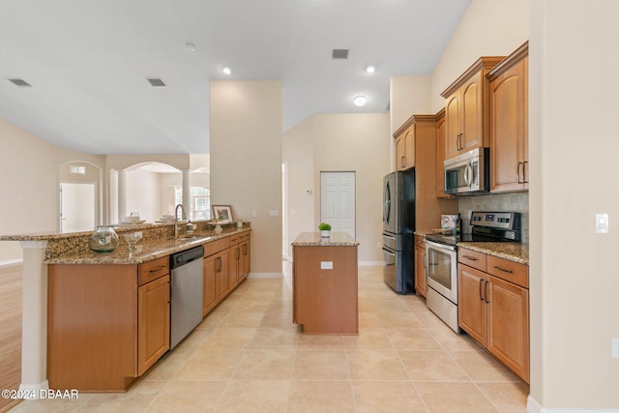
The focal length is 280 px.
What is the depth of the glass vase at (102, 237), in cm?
209.2
